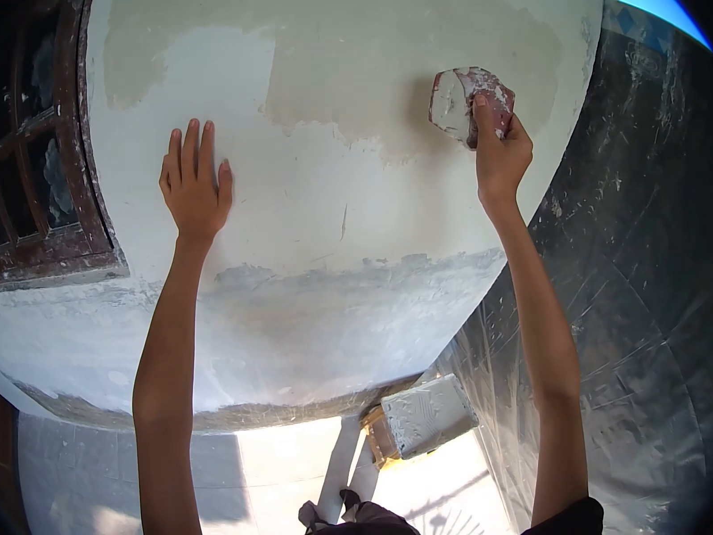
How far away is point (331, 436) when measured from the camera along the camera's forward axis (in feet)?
4.132

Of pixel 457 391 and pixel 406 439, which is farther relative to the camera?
pixel 457 391

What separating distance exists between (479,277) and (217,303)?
0.641 metres

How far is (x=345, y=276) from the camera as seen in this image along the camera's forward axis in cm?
54.0

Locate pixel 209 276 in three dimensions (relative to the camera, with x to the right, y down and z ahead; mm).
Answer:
(-260, 15, 435)

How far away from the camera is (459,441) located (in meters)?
1.189

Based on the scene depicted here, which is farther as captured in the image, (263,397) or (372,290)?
(263,397)

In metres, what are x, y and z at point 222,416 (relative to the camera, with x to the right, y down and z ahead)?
(-0.571, 0.632, 0.937)

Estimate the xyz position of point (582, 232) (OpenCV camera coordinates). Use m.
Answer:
(0.599, -0.097, 0.538)

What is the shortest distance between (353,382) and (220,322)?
621 millimetres

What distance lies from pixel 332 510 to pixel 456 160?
1.482 metres

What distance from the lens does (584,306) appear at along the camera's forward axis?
0.556 m

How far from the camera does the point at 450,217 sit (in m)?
0.512

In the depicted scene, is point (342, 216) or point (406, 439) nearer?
point (342, 216)

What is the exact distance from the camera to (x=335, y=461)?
3.717 ft

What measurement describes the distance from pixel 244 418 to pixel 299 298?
841 millimetres

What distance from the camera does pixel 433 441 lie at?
0.881m

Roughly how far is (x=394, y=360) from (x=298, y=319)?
19.04 inches

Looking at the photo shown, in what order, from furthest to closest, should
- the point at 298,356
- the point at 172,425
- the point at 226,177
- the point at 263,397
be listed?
the point at 263,397, the point at 298,356, the point at 226,177, the point at 172,425

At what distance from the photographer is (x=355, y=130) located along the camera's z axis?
1.136 feet

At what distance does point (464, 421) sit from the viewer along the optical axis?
0.936 metres

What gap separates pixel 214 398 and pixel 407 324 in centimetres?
71.7

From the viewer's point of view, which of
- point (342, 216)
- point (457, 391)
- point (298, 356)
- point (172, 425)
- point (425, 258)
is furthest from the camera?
point (457, 391)
